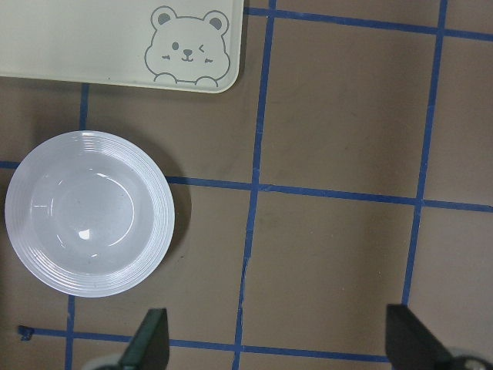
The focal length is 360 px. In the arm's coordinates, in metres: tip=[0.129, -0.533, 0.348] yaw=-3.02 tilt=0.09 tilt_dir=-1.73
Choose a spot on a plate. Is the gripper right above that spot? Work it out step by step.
Plate: at (89, 208)
Spot straight below the gripper: (251, 220)
Offset right in the picture ~ -0.227 m
Offset up in the picture ~ 0.024 m
Picture right, in the arm's axes = (cos(yaw), sin(yaw)) = (cos(-3.02), sin(-3.02)) = (-0.993, -0.121)
Picture up, in the arm's axes = (-sin(yaw), cos(yaw)) = (0.121, -0.993)
Move = offset right * picture right + offset up * picture up = -0.227 * (-0.993, -0.121) + 0.024 * (0.121, -0.993) = (0.228, 0.004) m
Target = tip + move = (0.129, -0.533) + (0.228, 0.004) = (0.357, -0.529) m
Length of the move = sqrt(0.228**2 + 0.004**2) = 0.228 m
Lined up (within 0.02 m)? 0.228 >= 0.02, so no
